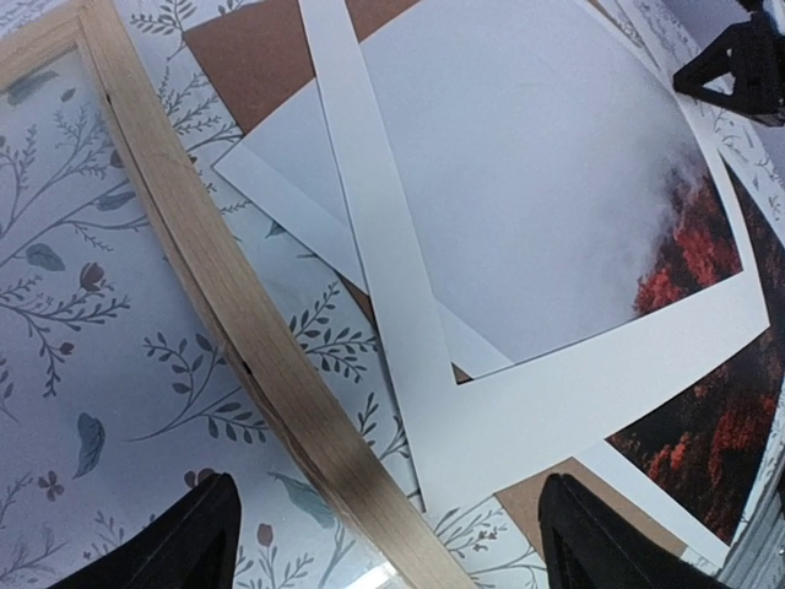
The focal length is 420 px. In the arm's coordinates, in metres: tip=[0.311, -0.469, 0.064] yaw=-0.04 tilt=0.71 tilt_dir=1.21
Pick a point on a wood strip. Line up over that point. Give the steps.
Wood strip: pixel (303, 414)
Spot straight below the gripper: (362, 471)
Error right in the picture ~ -0.020 m
Error up in the picture ~ 0.019 m
Picture right, in the arm's axes = (cos(yaw), sin(yaw)) = (cos(-0.04), sin(-0.04)) = (0.999, -0.040)
Picture up, in the arm's axes = (-sin(yaw), cos(yaw)) = (0.040, 0.999)
Move = error right * picture right + error up * picture up = -0.020 * (0.999, -0.040) + 0.019 * (0.040, 0.999) = (-0.019, 0.020) m
New position = tip + move = (0.311, -0.469) + (-0.019, 0.020) = (0.292, -0.449) m
Distance to move = sqrt((-0.019)**2 + 0.020**2) = 0.028 m
Lined up already (within 0.02 m)? 0.028 >= 0.02, so no
